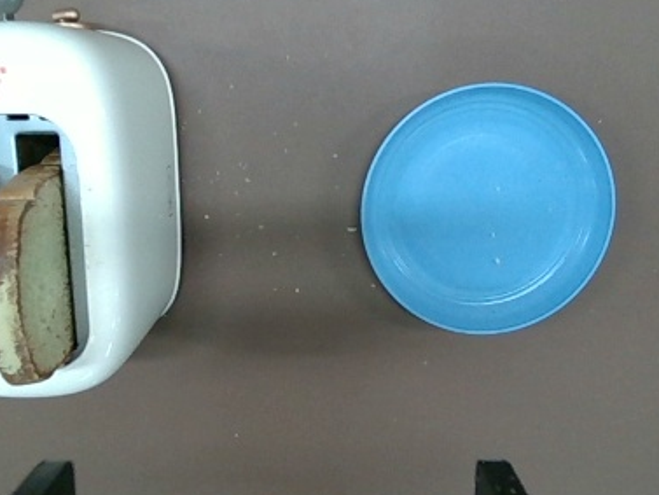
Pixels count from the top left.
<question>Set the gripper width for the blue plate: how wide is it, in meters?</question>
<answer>0.198 m</answer>
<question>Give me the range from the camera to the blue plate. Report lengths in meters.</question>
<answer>0.542 m</answer>
